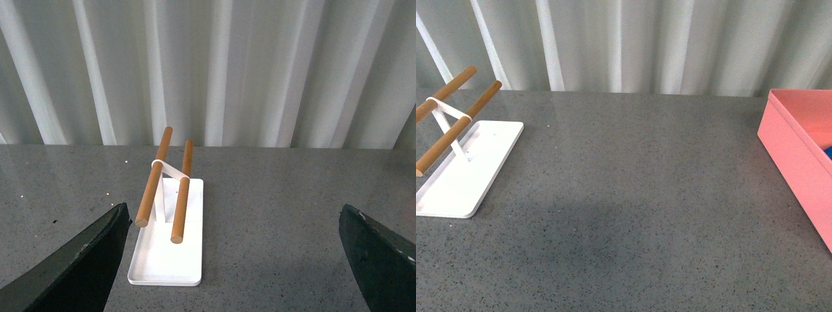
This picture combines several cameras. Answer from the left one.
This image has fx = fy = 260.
Q1. The white tray seen at column 167, row 254 — depth? In inches, please. Reply in plain English.
A1. The picture puts the white tray seen at column 167, row 254 at a depth of 16.4 inches.

Q2. Is the white tray seen at column 167, row 254 higher or lower than the gripper's aim point in the wrist camera, and by what distance? In inches, please. Reply in plain English.
A2. The up/down offset of the white tray seen at column 167, row 254 from the tool axis, in the gripper's own frame, is 10.6 inches down.

Q3. Does the white tray seen at column 167, row 254 appear on the left or right relative to the tool tip? Reply in plain English.
A3. The lateral correction needed for the white tray seen at column 167, row 254 is to the left.

